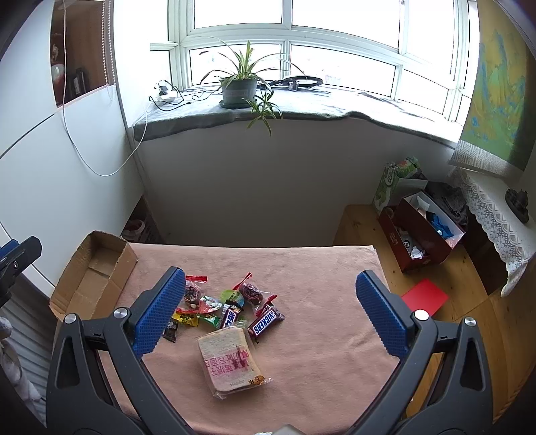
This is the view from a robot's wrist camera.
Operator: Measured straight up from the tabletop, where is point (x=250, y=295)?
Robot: 2.7 cm.
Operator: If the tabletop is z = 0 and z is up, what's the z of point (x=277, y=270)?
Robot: 0.0 cm.
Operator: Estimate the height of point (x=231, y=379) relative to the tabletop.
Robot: 3.7 cm.
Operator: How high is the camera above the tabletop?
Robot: 38.1 cm.
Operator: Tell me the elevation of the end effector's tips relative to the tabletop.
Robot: 26.7 cm.
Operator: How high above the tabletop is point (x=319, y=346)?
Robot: 0.0 cm.
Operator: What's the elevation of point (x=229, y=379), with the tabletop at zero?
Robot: 3.7 cm.
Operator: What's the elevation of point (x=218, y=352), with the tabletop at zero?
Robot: 4.0 cm.
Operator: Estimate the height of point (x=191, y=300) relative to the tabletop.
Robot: 2.4 cm.
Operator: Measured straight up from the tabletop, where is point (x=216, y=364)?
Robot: 3.9 cm.
